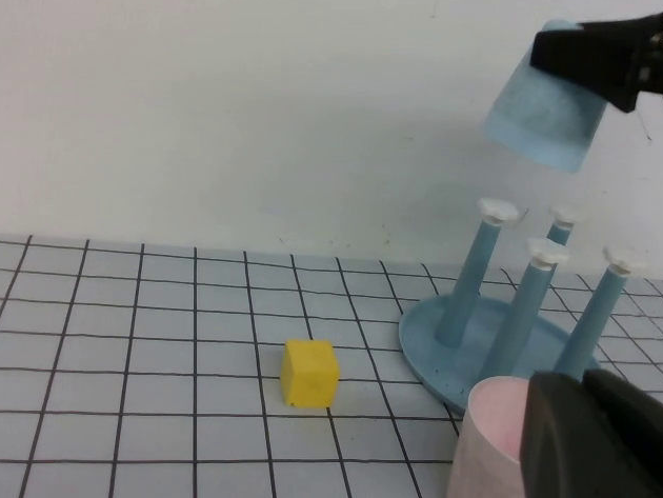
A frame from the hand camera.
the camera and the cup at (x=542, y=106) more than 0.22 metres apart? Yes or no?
yes
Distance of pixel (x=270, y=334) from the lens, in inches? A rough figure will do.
20 inches
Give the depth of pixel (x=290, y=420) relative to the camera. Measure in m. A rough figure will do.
0.43 metres
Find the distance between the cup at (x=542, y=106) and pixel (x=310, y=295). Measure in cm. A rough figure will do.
27 centimetres
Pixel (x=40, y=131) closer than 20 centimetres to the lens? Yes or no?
no
